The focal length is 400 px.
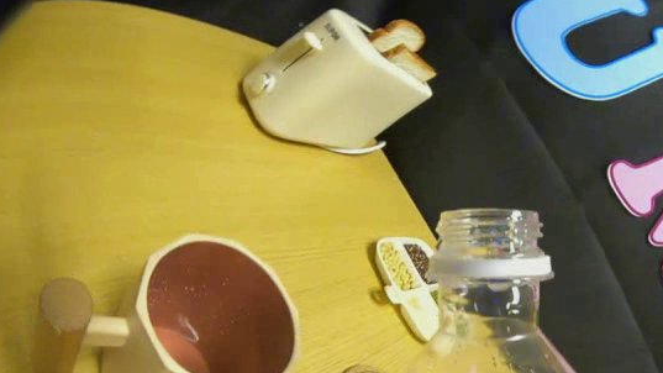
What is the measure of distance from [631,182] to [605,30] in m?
0.34

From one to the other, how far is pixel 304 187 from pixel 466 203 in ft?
1.03

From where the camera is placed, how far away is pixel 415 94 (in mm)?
541

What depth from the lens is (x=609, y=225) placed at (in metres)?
0.53

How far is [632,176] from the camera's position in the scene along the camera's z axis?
0.52m

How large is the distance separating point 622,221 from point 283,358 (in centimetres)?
60.2

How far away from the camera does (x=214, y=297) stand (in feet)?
0.60

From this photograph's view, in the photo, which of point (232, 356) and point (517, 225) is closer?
point (517, 225)

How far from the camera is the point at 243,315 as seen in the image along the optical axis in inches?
7.09

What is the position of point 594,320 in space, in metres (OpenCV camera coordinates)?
(0.423, 0.240, 0.520)

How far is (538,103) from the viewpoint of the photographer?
616 millimetres

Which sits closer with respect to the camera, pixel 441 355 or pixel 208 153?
pixel 441 355

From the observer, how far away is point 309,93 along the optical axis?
1.472 feet

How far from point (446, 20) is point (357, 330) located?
0.69m

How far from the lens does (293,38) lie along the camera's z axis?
466mm

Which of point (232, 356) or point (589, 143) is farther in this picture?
point (589, 143)

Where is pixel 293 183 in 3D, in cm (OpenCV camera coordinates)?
(-4.5, -0.6, 47.6)
